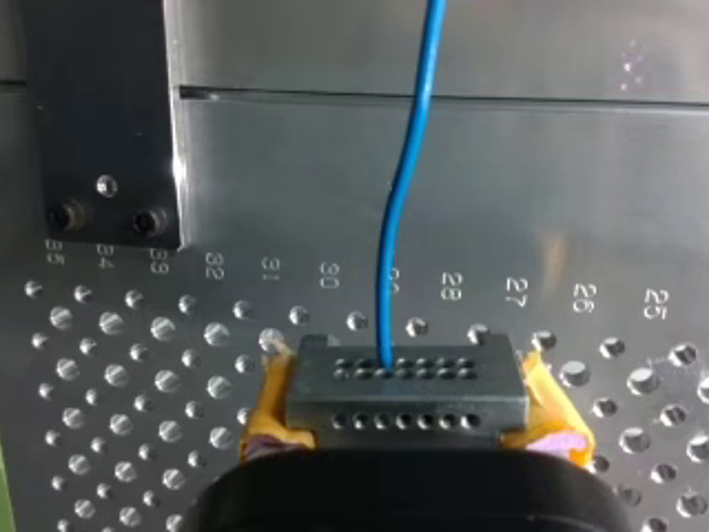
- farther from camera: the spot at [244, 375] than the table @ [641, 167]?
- Yes.
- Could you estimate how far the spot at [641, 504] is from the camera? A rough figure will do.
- Approx. 0.21m.
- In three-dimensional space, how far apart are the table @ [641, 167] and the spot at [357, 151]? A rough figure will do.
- Approx. 0.08m.
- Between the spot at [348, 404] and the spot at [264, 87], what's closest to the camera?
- The spot at [348, 404].
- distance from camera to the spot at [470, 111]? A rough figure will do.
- Approx. 0.19m.
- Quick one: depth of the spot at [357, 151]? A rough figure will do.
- Approx. 0.20m.
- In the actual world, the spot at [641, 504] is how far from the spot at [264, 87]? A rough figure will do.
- Approx. 0.18m.
